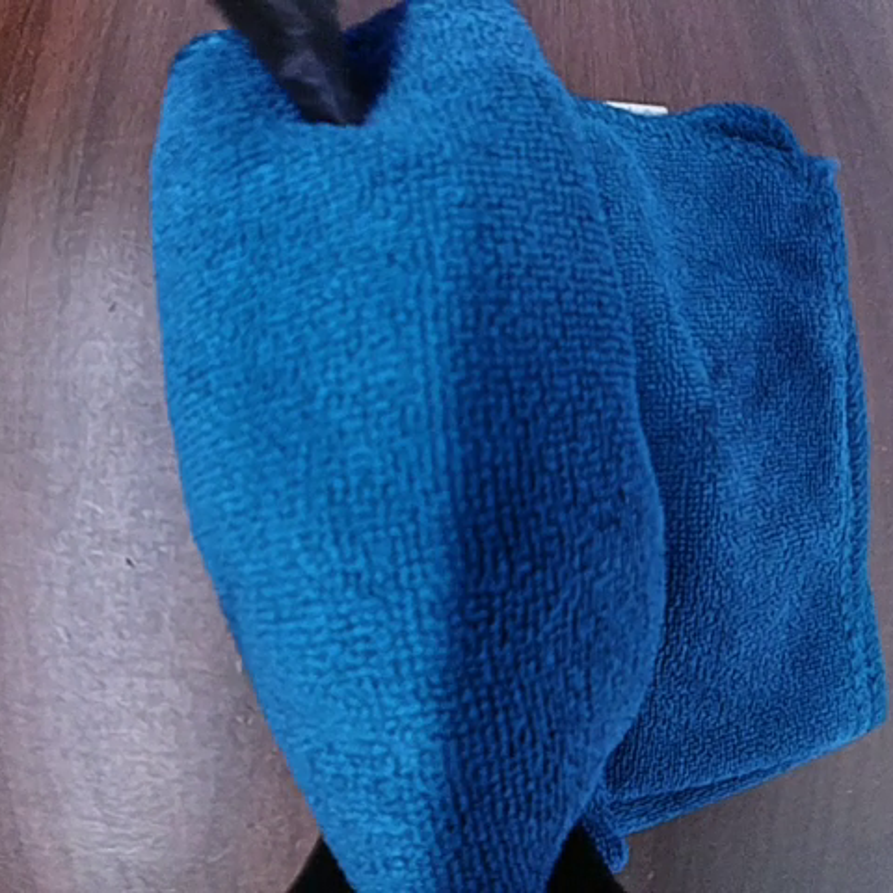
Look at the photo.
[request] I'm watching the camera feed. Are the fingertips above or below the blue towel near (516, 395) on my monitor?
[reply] below
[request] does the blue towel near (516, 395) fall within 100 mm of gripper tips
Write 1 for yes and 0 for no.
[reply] 1
